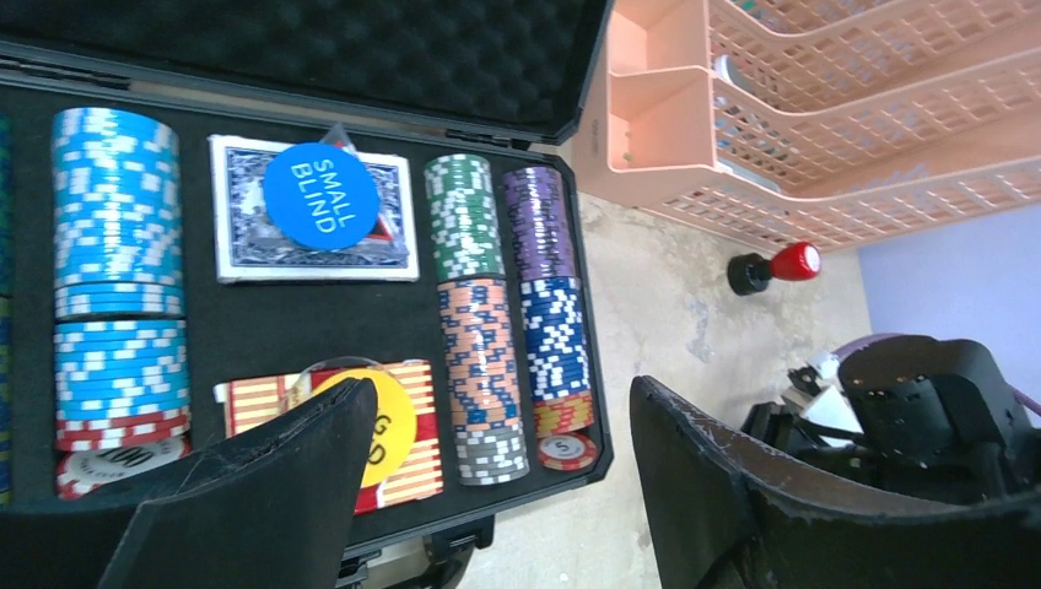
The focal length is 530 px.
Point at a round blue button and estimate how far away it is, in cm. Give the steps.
Pixel: (319, 187)
Opposite edges: (266, 204), (376, 188)
Span in the image = sqrt((376 - 266)**2 + (204 - 188)**2) = 111 px
Physical span ~ 4.8 cm
Depth = focal length * physical span / span in the image = 530 * 4.8 / 111 = 22.9 cm
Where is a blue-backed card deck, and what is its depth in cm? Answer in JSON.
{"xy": [262, 257], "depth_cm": 22.8}
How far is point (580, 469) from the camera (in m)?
0.314
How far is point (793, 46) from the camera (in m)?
0.480
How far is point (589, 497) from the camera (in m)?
0.379
